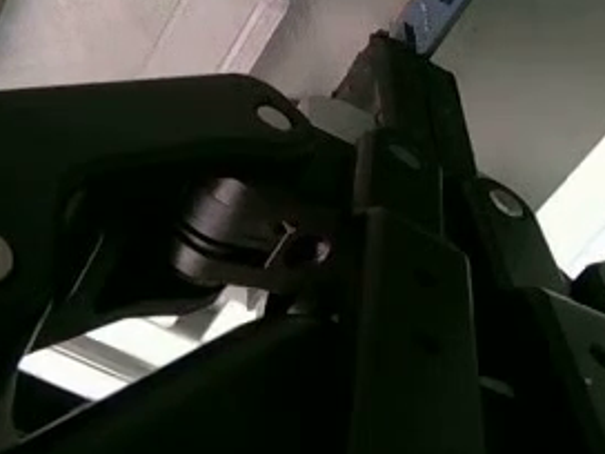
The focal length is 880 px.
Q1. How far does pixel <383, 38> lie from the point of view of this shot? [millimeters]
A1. 152

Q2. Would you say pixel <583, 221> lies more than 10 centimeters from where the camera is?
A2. Yes.

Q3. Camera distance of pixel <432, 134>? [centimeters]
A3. 13.4

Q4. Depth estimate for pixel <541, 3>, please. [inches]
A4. 6.5

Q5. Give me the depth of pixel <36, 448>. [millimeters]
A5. 67

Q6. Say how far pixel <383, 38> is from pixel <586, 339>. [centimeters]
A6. 7.4

